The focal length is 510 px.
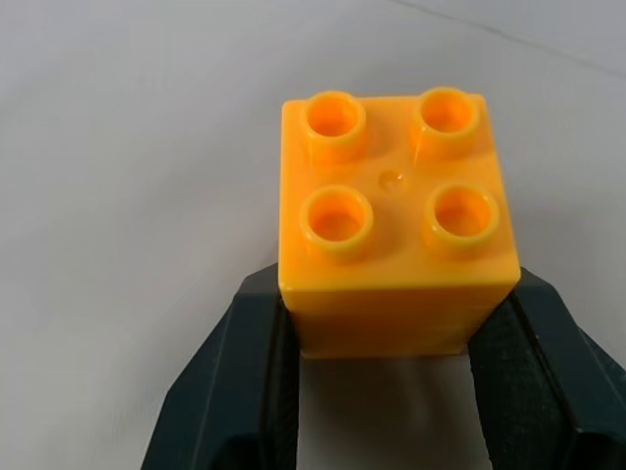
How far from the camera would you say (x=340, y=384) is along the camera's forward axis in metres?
0.087

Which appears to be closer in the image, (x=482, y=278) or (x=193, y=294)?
(x=482, y=278)

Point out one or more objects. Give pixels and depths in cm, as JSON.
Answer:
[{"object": "yellow-orange cube", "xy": [393, 227], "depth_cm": 7.3}]

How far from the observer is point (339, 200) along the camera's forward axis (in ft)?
0.238

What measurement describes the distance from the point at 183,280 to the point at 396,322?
0.148 feet

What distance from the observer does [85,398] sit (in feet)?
0.301

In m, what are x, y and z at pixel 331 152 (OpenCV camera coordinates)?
(0.003, -0.012, 0.077)

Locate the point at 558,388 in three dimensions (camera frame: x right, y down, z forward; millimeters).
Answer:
(30, 19, 59)

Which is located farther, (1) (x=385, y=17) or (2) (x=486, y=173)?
(1) (x=385, y=17)

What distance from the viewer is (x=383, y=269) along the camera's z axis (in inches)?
2.76

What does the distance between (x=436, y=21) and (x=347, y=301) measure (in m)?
0.103

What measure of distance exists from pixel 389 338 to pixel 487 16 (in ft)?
0.341

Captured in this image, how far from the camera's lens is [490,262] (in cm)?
6.9

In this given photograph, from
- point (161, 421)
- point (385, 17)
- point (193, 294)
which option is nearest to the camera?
point (161, 421)

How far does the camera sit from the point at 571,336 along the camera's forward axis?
0.212 ft

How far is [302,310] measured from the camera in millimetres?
76

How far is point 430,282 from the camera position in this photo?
0.069 meters
